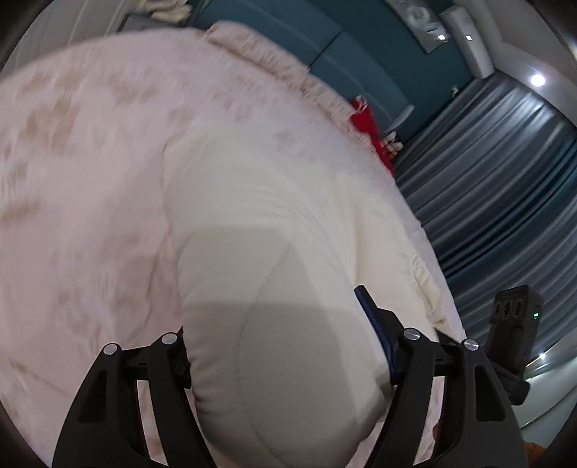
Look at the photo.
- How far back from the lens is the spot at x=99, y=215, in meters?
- Looks like 0.14 m.
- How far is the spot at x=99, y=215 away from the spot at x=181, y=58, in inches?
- Roughly 23 in in a straight line.
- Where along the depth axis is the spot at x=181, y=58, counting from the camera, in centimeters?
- Depth: 44 cm.
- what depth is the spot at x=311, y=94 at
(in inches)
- About 44 in.
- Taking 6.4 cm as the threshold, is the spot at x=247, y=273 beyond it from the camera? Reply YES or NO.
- YES
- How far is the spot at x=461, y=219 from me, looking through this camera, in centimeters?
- 137 cm.
